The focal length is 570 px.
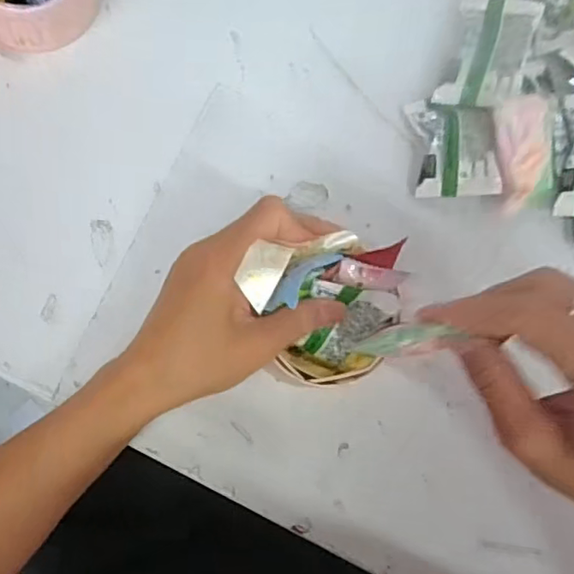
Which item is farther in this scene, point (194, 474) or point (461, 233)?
point (461, 233)

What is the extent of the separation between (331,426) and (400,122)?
0.197 meters

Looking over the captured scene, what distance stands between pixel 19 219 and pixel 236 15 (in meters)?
0.196

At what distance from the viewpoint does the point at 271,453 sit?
0.355 meters

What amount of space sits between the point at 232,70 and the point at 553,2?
196 millimetres

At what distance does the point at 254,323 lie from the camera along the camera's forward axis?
0.986ft

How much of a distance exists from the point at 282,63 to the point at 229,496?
280 mm

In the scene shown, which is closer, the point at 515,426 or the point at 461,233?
the point at 515,426

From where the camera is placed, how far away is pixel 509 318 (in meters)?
0.261

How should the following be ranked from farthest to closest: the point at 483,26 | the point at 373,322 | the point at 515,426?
the point at 483,26 → the point at 373,322 → the point at 515,426

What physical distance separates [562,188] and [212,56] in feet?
0.757

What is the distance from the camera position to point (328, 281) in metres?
0.320

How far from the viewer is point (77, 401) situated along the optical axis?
29.4 centimetres

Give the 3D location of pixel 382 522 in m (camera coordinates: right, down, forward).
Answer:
(0.055, 0.146, 0.363)

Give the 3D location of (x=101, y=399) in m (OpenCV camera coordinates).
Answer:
(-0.098, 0.060, 0.285)

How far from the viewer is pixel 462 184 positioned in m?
0.396

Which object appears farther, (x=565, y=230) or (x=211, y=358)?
(x=565, y=230)

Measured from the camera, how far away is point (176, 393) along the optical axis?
28.8 cm

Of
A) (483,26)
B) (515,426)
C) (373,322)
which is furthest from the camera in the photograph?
(483,26)

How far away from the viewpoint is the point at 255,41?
0.402m

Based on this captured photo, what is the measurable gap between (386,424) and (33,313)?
230 mm

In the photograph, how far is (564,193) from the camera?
0.410 m

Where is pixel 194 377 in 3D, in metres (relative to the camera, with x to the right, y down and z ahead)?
(-0.048, 0.047, 0.289)
